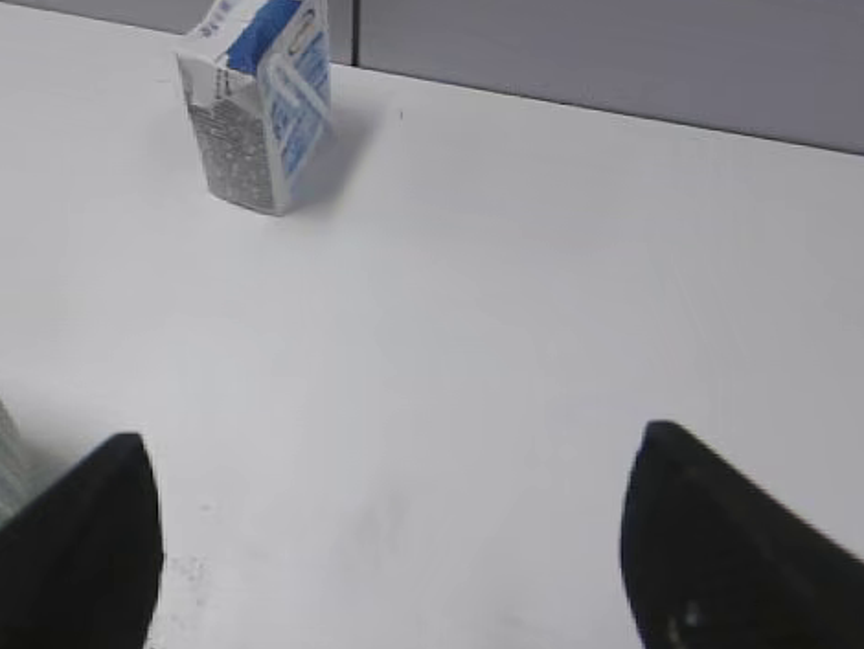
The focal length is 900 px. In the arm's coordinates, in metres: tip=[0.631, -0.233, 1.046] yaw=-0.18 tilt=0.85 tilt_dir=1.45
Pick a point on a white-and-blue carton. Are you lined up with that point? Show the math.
White-and-blue carton: pixel (261, 85)
Where the gripper would land if lowered vertically: (438, 647)
Offset right in the image ≈ -0.060 m
Offset up in the image ≈ 0.201 m
Image right, in the arm's axes = (cos(yaw), sin(yaw)) = (cos(-0.18), sin(-0.18)) = (0.984, -0.179)
Image up, in the arm's axes = (-sin(yaw), cos(yaw)) = (0.179, 0.984)
Move = offset right × image right + offset up × image up = -0.060 × (0.984, -0.179) + 0.201 × (0.179, 0.984) = (-0.023, 0.209) m
Target = tip + move = (0.631, -0.233) + (-0.023, 0.209) = (0.608, -0.024) m
Distance to move = √((-0.023)² + 0.209²) = 0.210 m
Lined up (within 0.02 m)? 0.210 ≥ 0.02, so no
